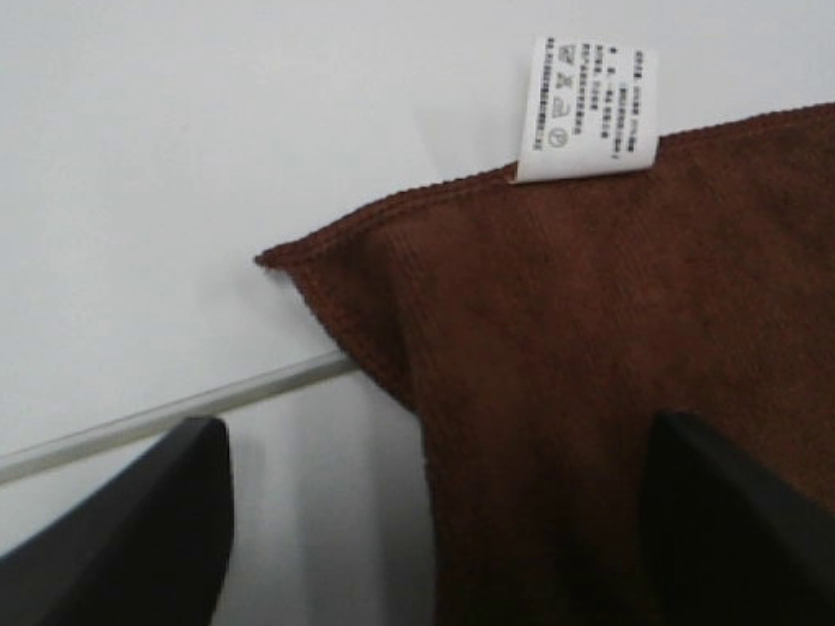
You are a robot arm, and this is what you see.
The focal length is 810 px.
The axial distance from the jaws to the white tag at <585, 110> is 6 centimeters.
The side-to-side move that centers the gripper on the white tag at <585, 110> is 3 centimeters right.
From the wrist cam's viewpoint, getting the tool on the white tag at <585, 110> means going up.
